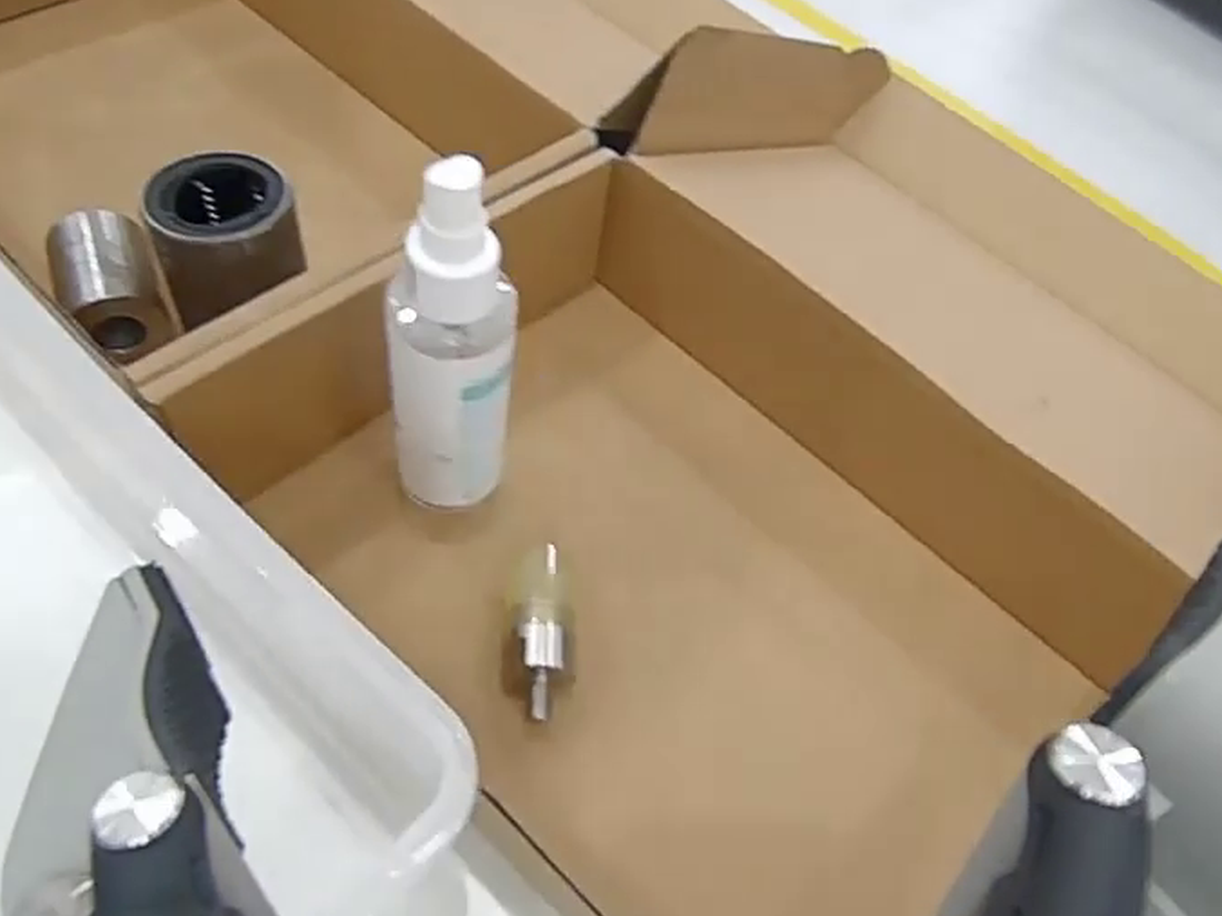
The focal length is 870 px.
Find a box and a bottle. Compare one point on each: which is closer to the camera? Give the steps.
Box: pixel (904, 315), depth ≈ 35.0 cm
Bottle: pixel (446, 350), depth ≈ 25.7 cm
Compare the depths: 25.7 < 35.0
Closer to the camera: bottle
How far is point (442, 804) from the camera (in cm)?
18.6
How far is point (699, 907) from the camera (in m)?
0.269
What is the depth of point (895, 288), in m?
0.365
